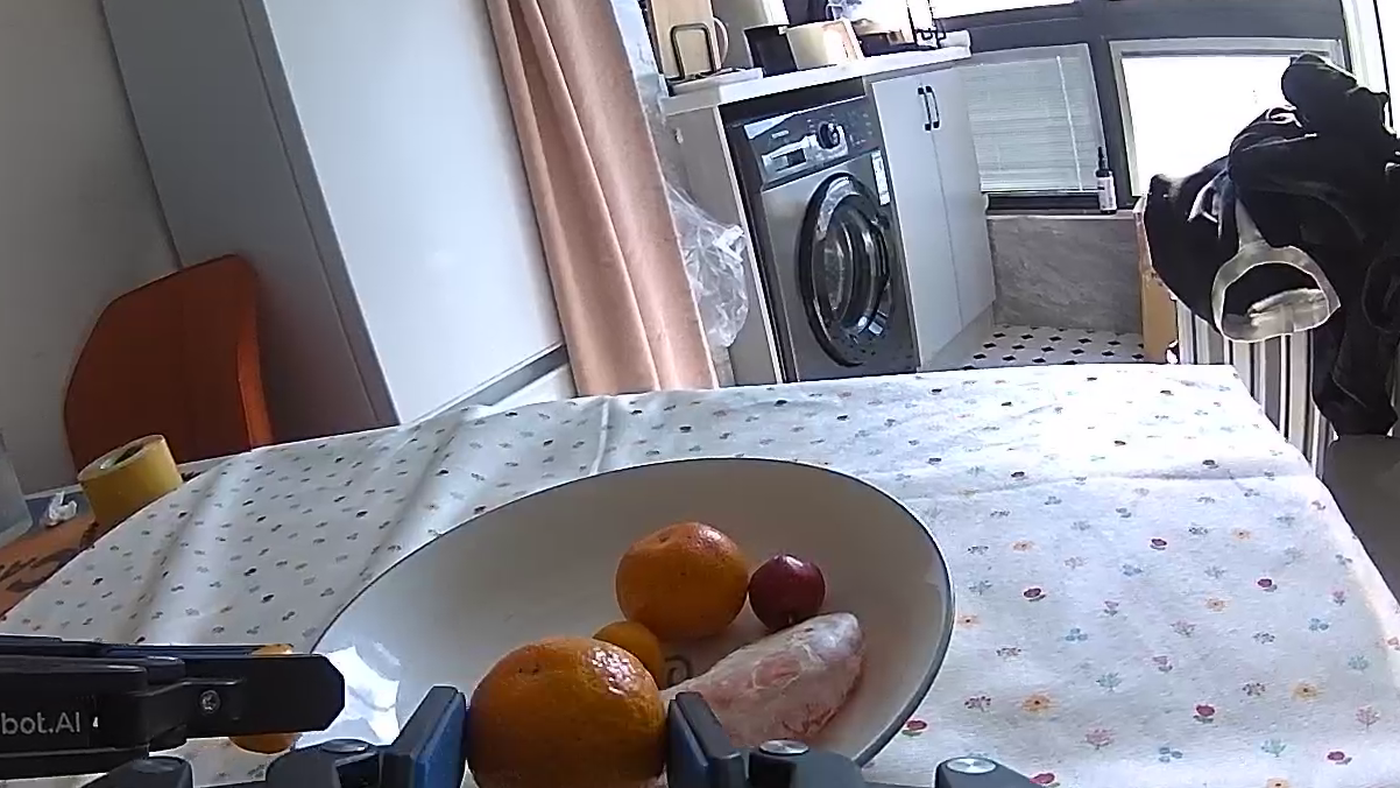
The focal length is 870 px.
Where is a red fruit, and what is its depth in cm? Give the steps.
Location: (787, 590)
Edges: (749, 602), (823, 577)
Span in the image = √((823 − 749)² + (602 − 577)²) = 78 px
True span ≈ 2.6 cm
Distance = focal length × true span ÷ span in the image = 870 × 2.6 ÷ 78 = 29.0 cm
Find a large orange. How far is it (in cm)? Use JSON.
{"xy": [567, 741], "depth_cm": 12.1}
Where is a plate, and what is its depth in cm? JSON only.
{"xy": [529, 568], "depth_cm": 34.1}
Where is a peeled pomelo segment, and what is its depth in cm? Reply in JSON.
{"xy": [780, 684], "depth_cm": 22.8}
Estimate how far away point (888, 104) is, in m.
1.96
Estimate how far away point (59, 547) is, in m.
0.63
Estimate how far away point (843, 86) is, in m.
1.82
